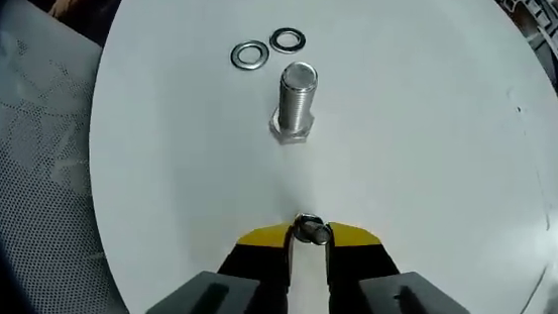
Q: What gripper opening do I need for the small washer seen at 281,31?
A: That'd be about 1.3 inches.
Q: How much distance separates the camera from the small washer seen at 281,31?
A: 7.7 inches, roughly.
